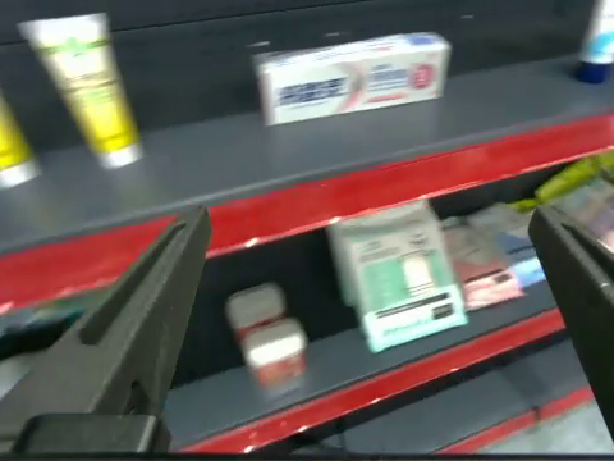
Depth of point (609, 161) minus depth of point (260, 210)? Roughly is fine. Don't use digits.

fifty-three centimetres

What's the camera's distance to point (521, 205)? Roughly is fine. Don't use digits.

ninety-two centimetres

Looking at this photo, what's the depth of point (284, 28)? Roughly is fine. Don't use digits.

fifty-nine centimetres

